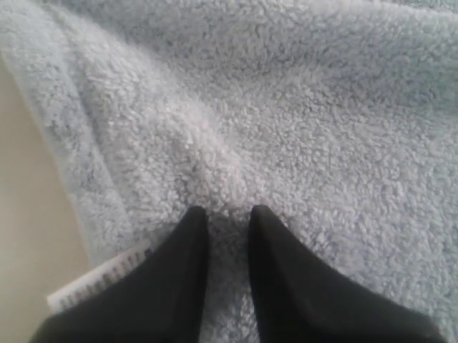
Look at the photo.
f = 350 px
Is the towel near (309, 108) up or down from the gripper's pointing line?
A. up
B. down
A.
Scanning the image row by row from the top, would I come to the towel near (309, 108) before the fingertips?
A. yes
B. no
A.
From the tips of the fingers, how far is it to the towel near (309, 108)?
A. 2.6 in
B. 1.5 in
A.
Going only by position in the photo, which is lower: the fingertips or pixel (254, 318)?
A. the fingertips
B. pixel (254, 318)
B.
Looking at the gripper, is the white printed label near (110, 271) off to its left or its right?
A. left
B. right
A.
